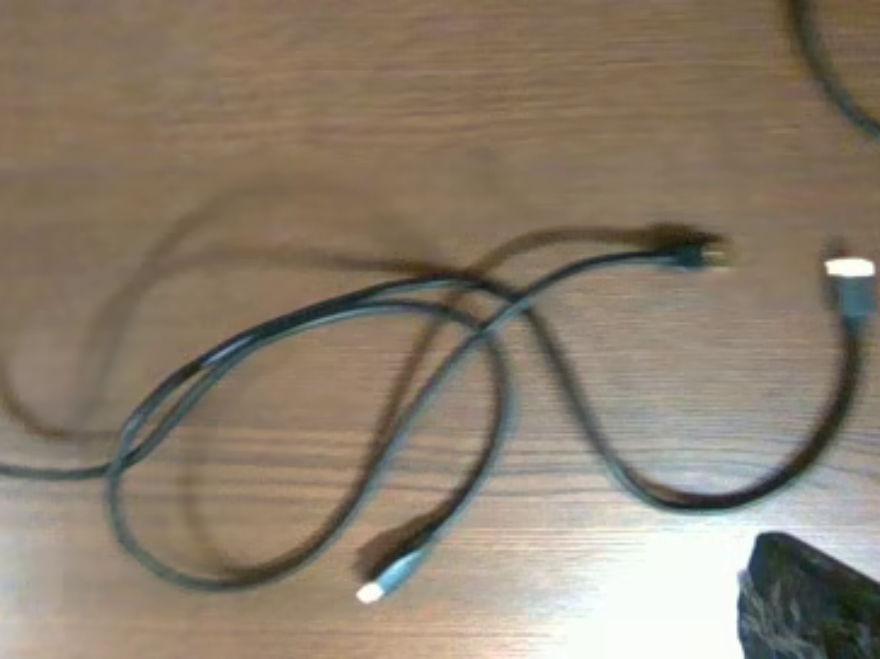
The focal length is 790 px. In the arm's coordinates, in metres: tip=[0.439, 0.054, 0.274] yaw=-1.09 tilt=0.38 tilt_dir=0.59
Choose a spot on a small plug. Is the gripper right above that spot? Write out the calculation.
Small plug: at (849, 270)
Where the gripper would land: (395, 323)
Gap right in the picture ≈ 0.212 m
Gap up in the picture ≈ 0.028 m
Picture right, in the arm's axes = (cos(yaw), sin(yaw)) = (cos(-1.09), sin(-1.09)) = (0.462, -0.887)
Picture up, in the arm's axes = (-sin(yaw), cos(yaw)) = (0.887, 0.462)
Move = gap right × picture right + gap up × picture up = 0.212 × (0.462, -0.887) + 0.028 × (0.887, 0.462) = (0.123, -0.175) m
Goal = tip + move = (0.439, 0.054) + (0.123, -0.175) = (0.562, -0.121) m
Length of the move = √(0.123² + (-0.175)²) = 0.214 m
Lined up (within 0.02 m)? 0.214 ≥ 0.02, so no
